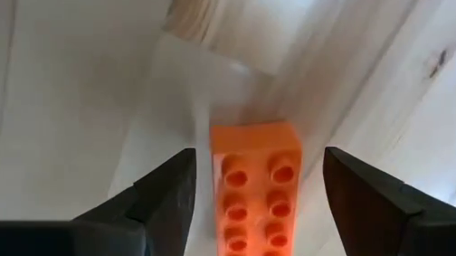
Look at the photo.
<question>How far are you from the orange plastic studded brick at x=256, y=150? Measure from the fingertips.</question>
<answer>Approximately 8 millimetres.</answer>
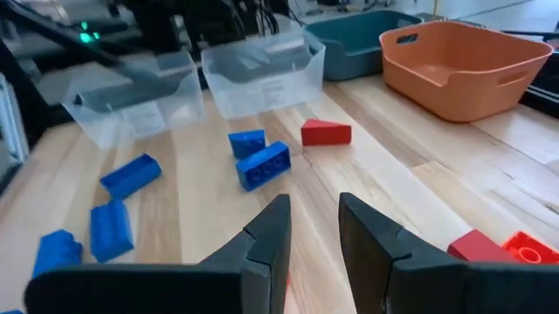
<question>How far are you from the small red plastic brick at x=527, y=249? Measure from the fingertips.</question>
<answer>Approximately 209 millimetres.</answer>
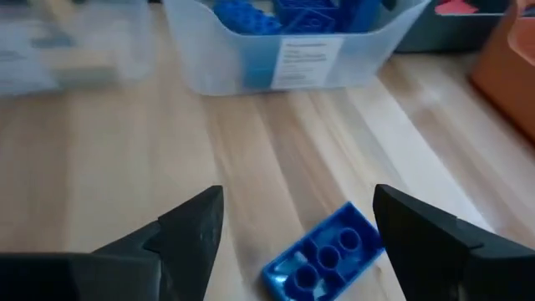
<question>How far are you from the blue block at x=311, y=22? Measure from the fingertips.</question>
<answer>Approximately 222 millimetres.</answer>
